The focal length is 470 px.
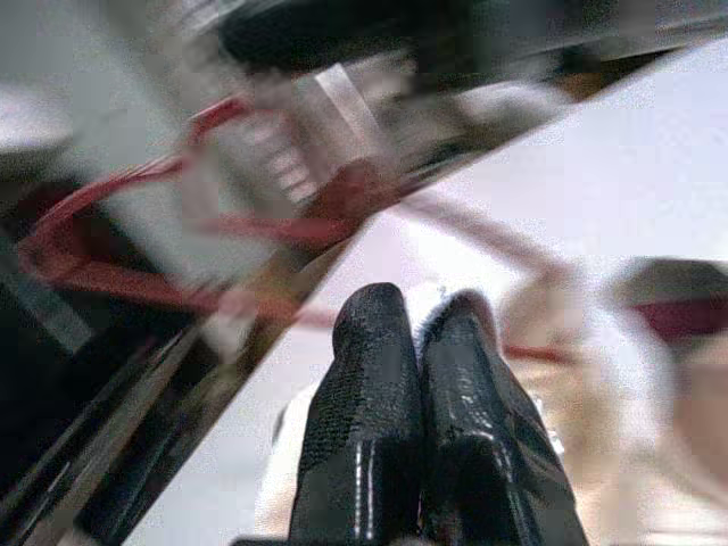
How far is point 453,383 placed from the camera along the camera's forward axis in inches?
2.63

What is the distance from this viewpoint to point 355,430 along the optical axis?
0.059 metres

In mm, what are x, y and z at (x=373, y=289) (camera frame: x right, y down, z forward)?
(1, 4, 90)

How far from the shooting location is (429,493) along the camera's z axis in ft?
0.202

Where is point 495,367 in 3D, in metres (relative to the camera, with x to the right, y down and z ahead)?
(0.019, 0.015, 0.070)

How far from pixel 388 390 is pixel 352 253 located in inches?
23.89

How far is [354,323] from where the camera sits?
7.9cm

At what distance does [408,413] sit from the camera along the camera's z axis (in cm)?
6.2

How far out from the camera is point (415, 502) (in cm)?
6.0

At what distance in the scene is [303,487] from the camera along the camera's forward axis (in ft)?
0.196

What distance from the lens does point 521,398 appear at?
0.222ft

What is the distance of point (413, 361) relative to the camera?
0.072 meters

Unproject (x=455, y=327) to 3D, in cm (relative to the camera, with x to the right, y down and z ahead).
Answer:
(1.5, 1.0, 7.9)
